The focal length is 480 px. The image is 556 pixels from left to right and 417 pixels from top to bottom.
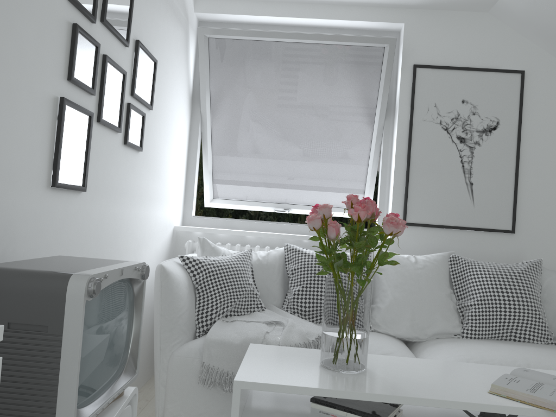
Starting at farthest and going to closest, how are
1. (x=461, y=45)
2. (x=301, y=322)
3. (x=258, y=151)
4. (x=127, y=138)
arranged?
(x=258, y=151) > (x=461, y=45) > (x=301, y=322) > (x=127, y=138)

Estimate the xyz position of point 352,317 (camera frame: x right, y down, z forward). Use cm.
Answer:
(25, 36, 159)

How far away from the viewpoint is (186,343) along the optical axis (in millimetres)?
2240

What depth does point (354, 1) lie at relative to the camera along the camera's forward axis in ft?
10.5

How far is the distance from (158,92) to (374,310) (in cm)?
169

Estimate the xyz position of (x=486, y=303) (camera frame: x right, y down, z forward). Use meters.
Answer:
(1.11, 0.50, 2.56)

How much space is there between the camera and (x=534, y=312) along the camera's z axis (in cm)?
254

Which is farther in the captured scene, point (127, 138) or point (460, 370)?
point (127, 138)

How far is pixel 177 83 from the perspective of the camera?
303 cm

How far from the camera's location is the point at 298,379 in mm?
1495

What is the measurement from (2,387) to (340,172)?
2832mm

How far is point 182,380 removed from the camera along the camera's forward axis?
2.15 meters

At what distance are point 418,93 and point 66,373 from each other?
9.19 feet

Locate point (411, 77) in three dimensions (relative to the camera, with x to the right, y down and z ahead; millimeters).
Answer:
(888, -870, 3208)

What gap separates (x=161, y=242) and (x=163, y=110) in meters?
0.79

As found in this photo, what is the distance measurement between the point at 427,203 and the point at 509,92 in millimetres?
907

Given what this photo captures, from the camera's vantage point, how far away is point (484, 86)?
317 cm

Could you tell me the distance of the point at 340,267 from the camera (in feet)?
5.25

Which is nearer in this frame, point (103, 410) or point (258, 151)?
point (103, 410)

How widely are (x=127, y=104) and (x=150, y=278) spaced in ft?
3.37

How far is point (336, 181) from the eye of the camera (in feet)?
11.9

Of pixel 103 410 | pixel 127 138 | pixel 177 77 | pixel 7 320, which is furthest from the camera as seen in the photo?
pixel 177 77

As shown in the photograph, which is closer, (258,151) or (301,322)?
(301,322)
